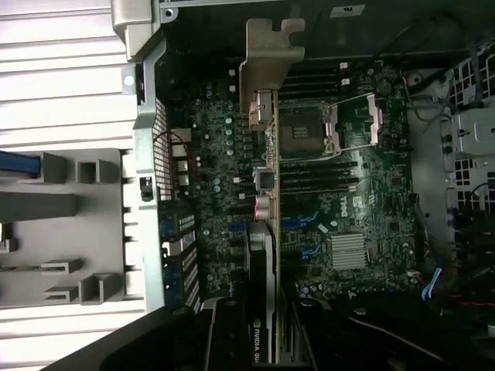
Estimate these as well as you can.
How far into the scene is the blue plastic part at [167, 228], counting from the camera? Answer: 28.1 cm
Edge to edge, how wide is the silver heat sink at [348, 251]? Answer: 4.4 cm
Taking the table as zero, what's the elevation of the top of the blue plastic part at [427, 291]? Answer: 10.8 cm
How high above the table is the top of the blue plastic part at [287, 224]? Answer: 2.0 cm
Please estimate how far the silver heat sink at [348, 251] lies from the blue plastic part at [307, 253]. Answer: 5.3 cm
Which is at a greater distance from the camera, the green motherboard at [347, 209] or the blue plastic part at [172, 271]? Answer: The green motherboard
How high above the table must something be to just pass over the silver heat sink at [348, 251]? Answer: 2.0 cm
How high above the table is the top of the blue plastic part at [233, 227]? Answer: 1.9 cm
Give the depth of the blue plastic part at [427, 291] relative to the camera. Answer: 30.0 cm
